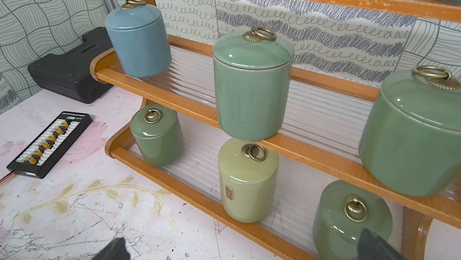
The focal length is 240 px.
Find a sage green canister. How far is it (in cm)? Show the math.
Location: (154, 125)
Edges: (147, 105), (171, 163)
Size in the image = sqrt((171 - 147)^2 + (163 - 105)^2) = 63 px
Physical size ≈ 9.7 cm
Depth = focal length * physical size / size in the image = 240 * 9.7 / 63 = 37.0 cm
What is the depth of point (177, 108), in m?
0.305
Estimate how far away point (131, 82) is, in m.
0.345
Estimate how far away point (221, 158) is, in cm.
30.7
